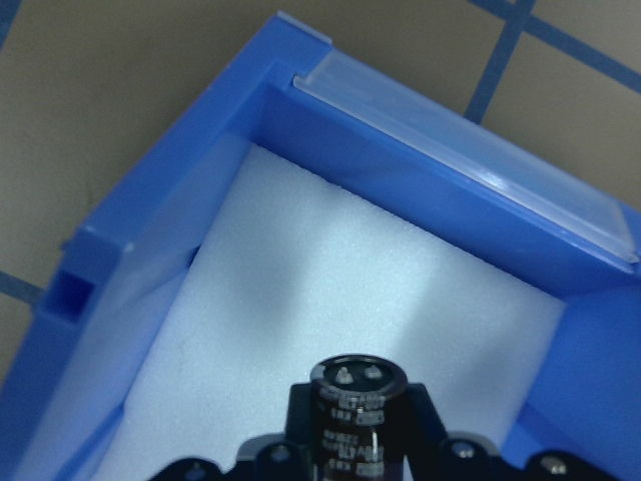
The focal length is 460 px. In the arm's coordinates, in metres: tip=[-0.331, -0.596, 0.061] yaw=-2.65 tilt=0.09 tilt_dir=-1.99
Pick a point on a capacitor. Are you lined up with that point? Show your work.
Capacitor: at (357, 388)
Going straight down, the gripper lands at: (357, 411)
Error right in the image ≈ -0.005 m
Error up in the image ≈ 0.018 m
Image right, in the arm's axes = (cos(yaw), sin(yaw)) = (cos(-2.65), sin(-2.65)) = (-0.882, -0.472)
Image up, in the arm's axes = (-sin(yaw), cos(yaw)) = (0.472, -0.882)
Move = error right · image right + error up · image up = -0.005 · (-0.882, -0.472) + 0.018 · (0.472, -0.882) = (0.013, -0.014) m
New position = tip + move = (-0.331, -0.596) + (0.013, -0.014) = (-0.318, -0.610) m
Distance to move = √(0.013² + (-0.014)²) = 0.019 m
Lined up (within 0.02 m)? 0.019 < 0.02, so yes
